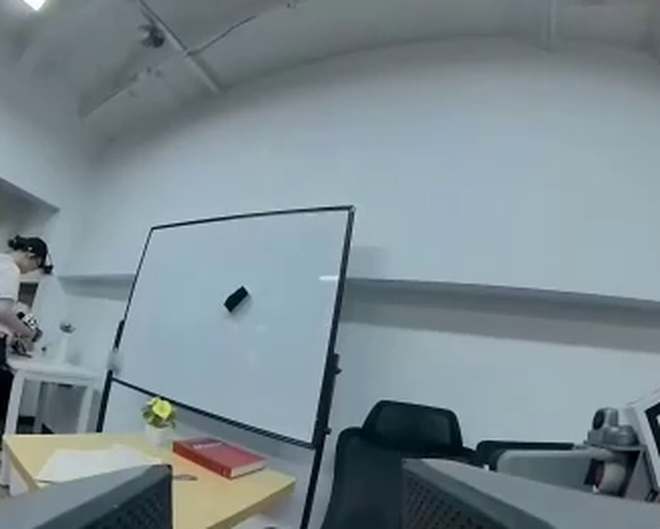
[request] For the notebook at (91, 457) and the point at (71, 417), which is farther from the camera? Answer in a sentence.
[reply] Of the pair the notebook at (91, 457) and the point at (71, 417), the one farther out is the point at (71, 417).
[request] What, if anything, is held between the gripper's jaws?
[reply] Nothing
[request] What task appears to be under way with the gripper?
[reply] No particular task is clear, as the camera just looks across a room with a desk and a whiteboard.
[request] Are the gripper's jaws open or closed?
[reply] The gripper is open.
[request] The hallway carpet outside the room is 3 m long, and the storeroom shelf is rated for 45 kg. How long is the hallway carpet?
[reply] The hallway carpet is 3 m long.
